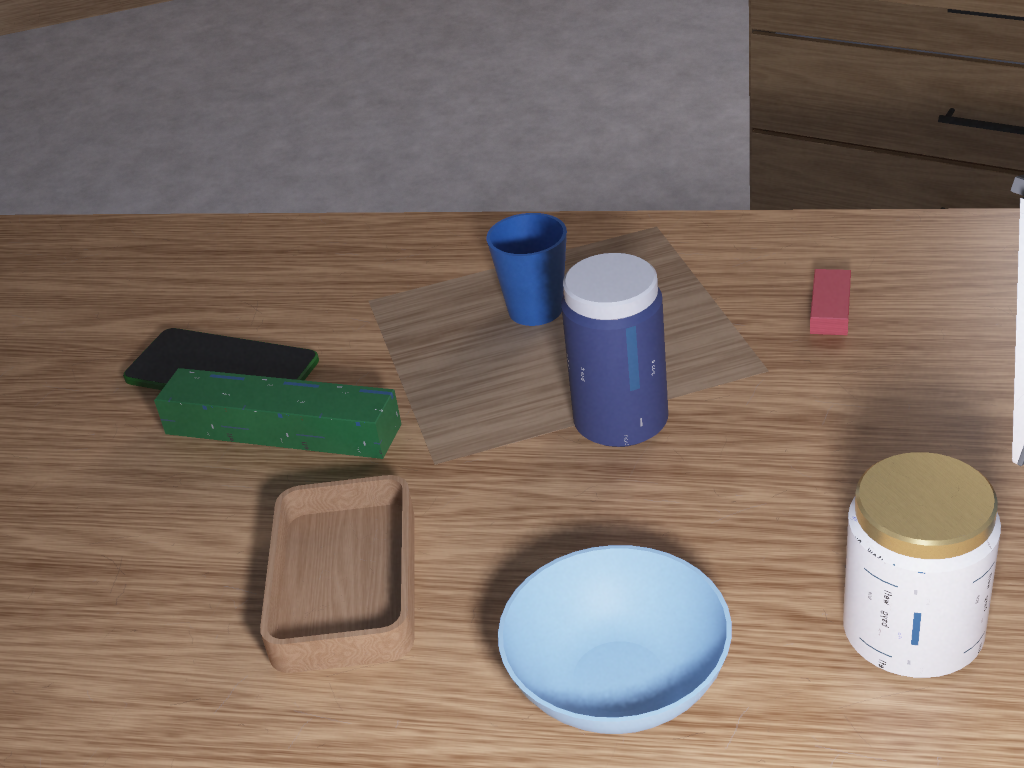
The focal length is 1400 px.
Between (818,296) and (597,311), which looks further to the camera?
(818,296)

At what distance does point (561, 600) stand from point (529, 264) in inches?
13.34

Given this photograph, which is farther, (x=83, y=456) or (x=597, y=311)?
(x=83, y=456)

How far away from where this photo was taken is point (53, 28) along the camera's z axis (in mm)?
3819

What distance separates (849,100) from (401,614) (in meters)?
1.47

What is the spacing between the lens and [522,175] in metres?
2.90

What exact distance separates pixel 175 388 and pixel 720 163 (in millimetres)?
1918

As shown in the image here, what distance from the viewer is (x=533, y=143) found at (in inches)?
118.35

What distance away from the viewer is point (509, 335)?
1193 millimetres

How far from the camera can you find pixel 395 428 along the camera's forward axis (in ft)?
3.61

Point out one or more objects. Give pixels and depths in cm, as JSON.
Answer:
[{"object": "block", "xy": [830, 302], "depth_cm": 115.2}, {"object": "tray", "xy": [340, 575], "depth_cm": 98.3}]

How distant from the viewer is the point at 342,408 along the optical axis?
1.08 metres

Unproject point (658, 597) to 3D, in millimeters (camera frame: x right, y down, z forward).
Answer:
(95, 138, 909)

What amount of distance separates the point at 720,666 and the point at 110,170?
2592 millimetres

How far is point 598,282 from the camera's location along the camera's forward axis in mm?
1001

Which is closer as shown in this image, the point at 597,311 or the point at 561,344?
the point at 597,311

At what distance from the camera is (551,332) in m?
1.19

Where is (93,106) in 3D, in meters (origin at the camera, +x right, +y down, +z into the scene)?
(-1.013, -0.672, 3.396)
